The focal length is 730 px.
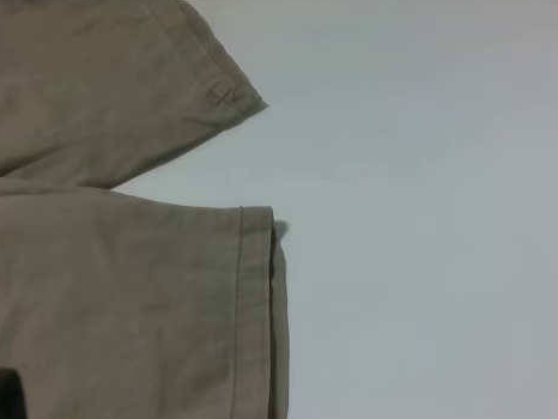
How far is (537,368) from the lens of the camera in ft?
1.351

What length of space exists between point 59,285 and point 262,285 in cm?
12.4

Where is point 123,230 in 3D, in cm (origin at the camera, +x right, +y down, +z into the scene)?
(-10.0, 1.4, 47.2)

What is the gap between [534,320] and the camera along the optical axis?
0.432 m

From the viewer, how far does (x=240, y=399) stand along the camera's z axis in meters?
0.402

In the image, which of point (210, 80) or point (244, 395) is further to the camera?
point (210, 80)

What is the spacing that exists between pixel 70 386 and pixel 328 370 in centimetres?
14.6

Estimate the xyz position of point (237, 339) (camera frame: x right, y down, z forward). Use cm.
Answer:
(-2.4, 7.7, 42.8)

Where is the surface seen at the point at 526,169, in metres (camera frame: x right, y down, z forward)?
(0.173, -0.028, 0.513)

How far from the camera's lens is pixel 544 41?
0.606 meters

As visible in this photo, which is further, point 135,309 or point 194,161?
point 194,161

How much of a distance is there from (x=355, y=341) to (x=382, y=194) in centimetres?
11.8

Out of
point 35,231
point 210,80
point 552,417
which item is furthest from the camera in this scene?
point 210,80

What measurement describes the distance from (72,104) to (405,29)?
28.1cm

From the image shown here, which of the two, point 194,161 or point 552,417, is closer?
point 552,417

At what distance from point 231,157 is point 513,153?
20.2 cm

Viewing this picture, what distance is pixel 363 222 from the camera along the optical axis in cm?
48.6

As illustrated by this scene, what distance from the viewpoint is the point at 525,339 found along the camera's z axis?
0.424 meters

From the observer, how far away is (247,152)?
0.532 metres

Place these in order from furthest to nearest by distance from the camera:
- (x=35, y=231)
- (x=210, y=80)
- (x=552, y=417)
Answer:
(x=210, y=80) > (x=35, y=231) > (x=552, y=417)

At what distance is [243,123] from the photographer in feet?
1.810

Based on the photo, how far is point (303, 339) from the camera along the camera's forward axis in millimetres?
430

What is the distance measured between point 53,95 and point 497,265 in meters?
0.339
